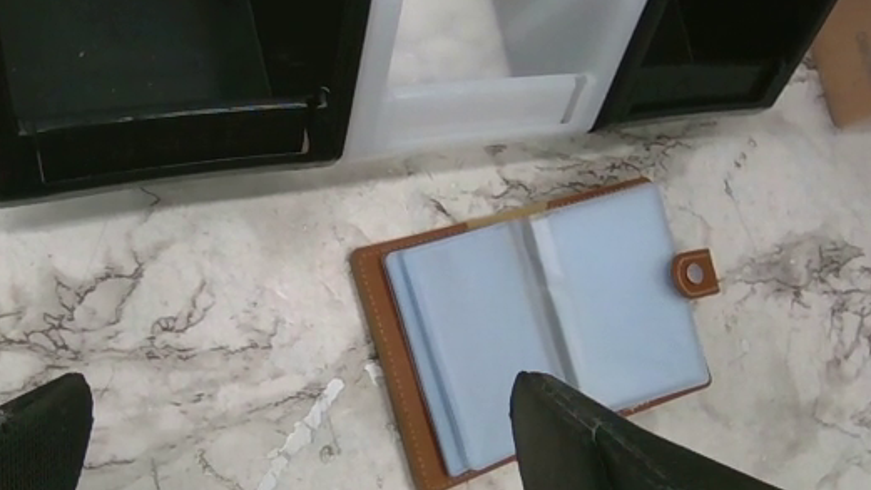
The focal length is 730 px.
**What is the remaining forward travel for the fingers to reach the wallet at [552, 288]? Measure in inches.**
5.0 in

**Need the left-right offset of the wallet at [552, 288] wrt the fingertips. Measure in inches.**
4.1 in to the right

